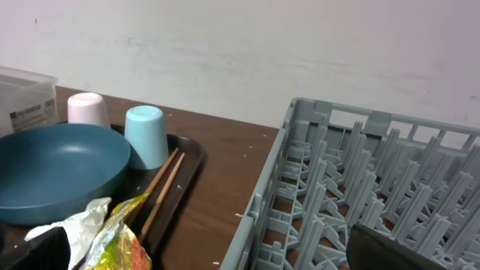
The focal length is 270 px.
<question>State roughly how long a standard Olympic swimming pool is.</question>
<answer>An Olympic swimming pool is 50 metres long.</answer>
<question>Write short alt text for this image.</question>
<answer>An empty grey dish rack next to a tray of tableware on a wooden surface.</answer>
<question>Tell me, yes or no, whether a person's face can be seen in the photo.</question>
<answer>No, there's no face in view.</answer>
<question>what is distance between the thin wooden chopsticks at (167, 186) and the big square grey plastic rack at (363, 193)</question>
<answer>24.7 centimeters.</answer>
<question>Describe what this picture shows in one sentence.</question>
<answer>A grey plastic dish rack stands on a brown wooden surface beside a dark tray with a blue bowl, two upside-down cups, thin wooden sticks and a crumpled colourful wrapper, with a plain pale wall behind.</answer>
<question>Before I do anything, I need to know how wide the object at (87, 110) is.</question>
<answer>6.2 centimeters.</answer>
